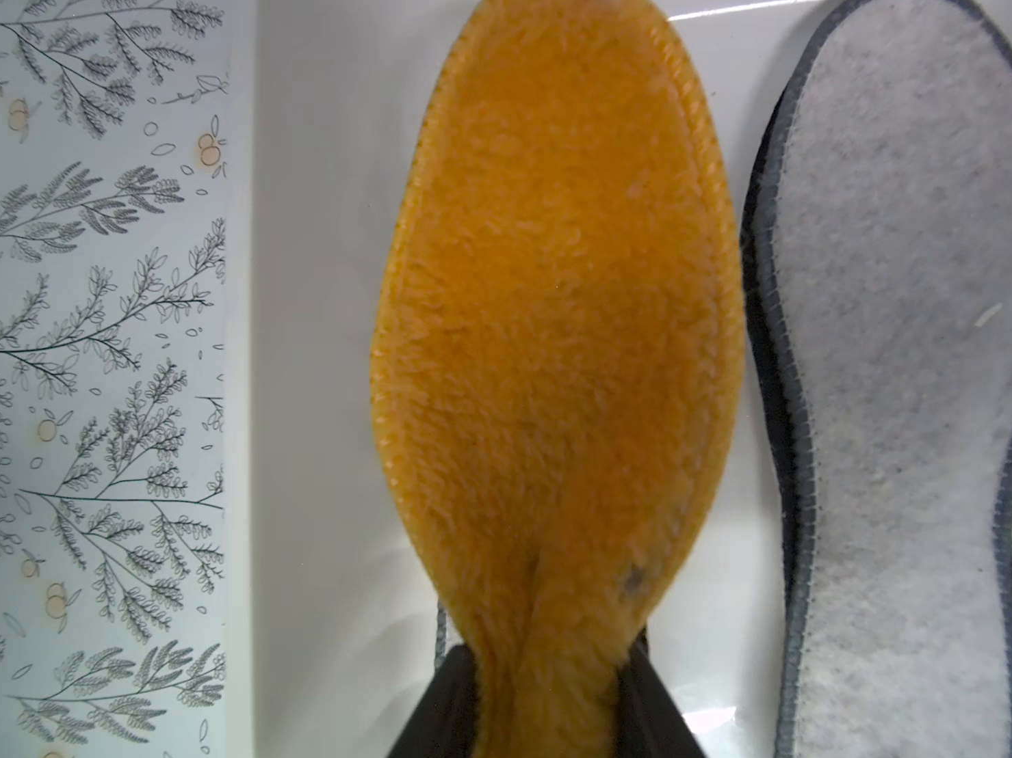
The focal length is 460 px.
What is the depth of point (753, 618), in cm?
15.0
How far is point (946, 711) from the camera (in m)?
0.122
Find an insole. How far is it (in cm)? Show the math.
Location: (558, 313)
Edges: (371, 403), (737, 403)
Size in the image = 737 - 371 = 366 px
True size: about 7.1 cm
Depth = focal length * true size / size in the image = 460 * 7.1 / 366 = 8.9 cm
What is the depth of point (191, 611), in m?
0.186
